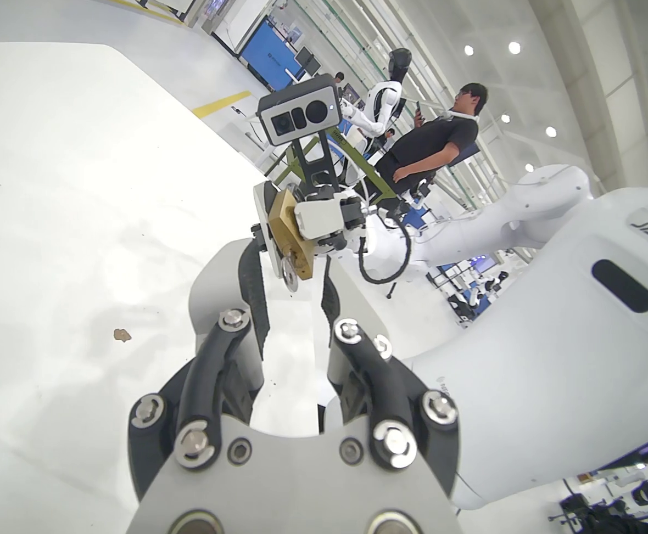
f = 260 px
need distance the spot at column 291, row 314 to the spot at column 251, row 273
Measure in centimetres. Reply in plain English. The Euclidean distance from the spot at column 291, row 314 to the spot at column 251, row 273 measures 32.0 centimetres.
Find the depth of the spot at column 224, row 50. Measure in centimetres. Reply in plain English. The camera is separated from the spot at column 224, row 50 by 476.6 centimetres.
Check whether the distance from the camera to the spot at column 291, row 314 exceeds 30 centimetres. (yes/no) yes
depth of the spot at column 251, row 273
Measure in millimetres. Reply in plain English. The distance between the lens and the spot at column 251, row 273 is 107 millimetres.
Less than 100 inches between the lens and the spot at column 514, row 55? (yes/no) no
